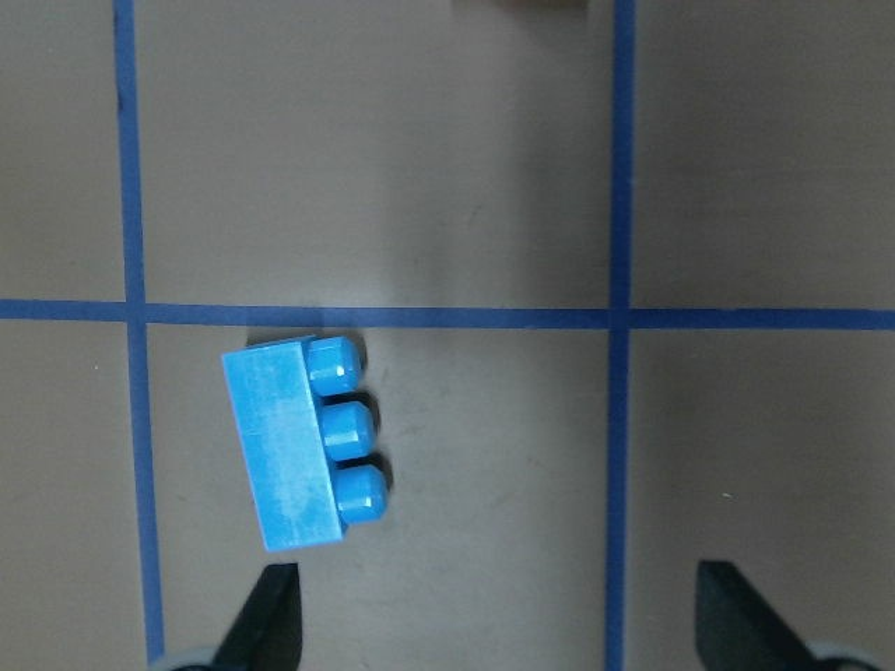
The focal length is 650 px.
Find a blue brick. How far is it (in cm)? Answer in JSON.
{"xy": [287, 449], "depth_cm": 29.3}
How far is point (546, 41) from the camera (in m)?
0.30
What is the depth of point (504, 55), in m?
0.31
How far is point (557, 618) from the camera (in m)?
0.33
